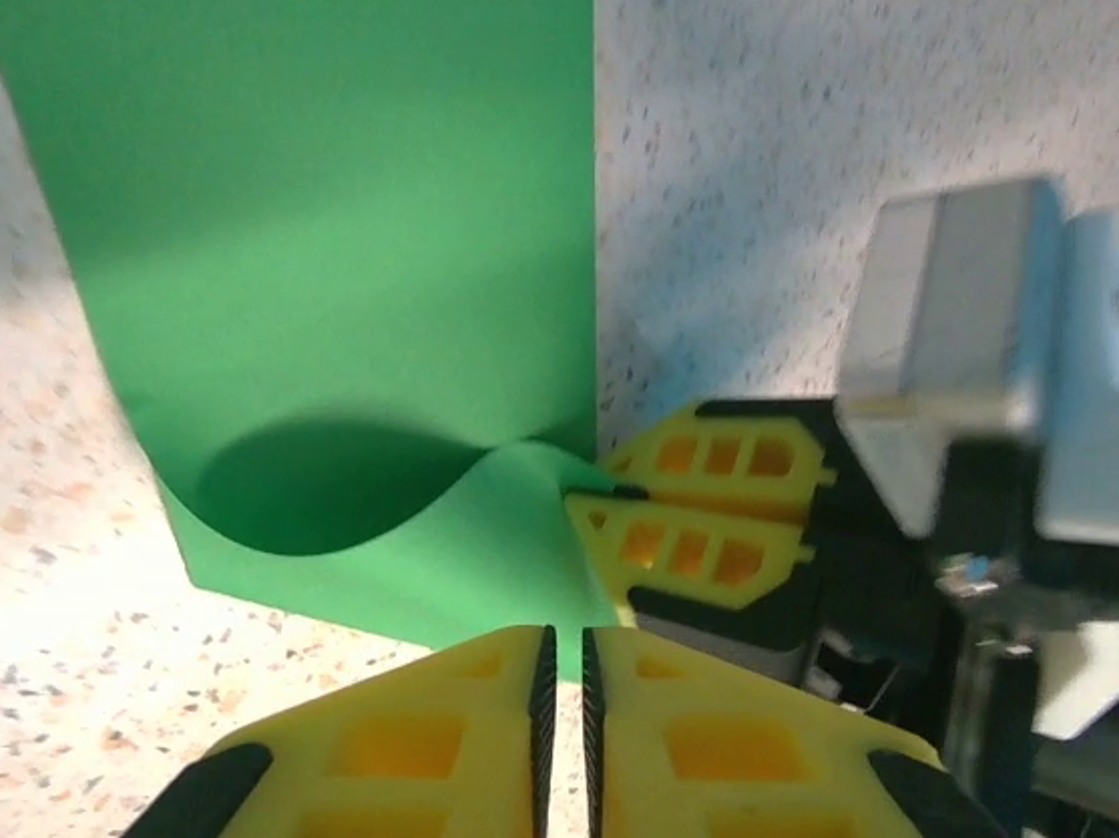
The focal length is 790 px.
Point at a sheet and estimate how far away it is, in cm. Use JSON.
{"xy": [318, 197], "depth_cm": 13.8}
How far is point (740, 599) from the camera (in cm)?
15.2
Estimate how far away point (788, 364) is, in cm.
24.7
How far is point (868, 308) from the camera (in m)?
0.107
